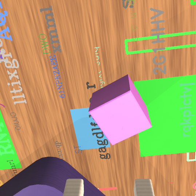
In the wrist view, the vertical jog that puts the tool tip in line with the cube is 9 mm up.
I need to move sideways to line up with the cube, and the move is 9 mm right.
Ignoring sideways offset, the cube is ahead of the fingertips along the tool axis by 74 mm.
